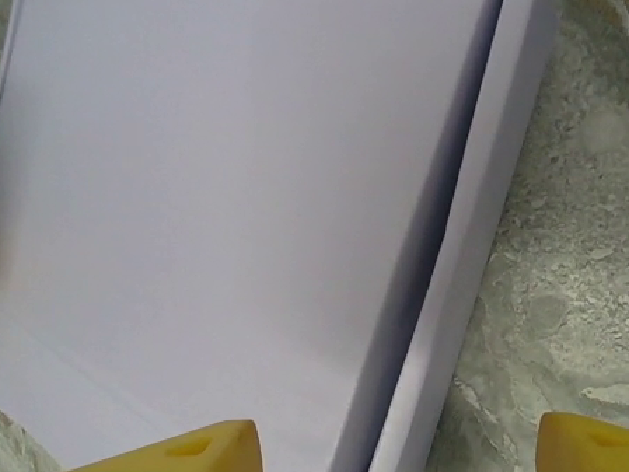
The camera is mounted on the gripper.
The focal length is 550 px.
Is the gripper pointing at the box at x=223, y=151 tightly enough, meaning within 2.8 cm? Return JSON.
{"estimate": false}
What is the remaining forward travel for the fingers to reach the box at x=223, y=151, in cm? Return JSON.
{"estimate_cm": 7.9}
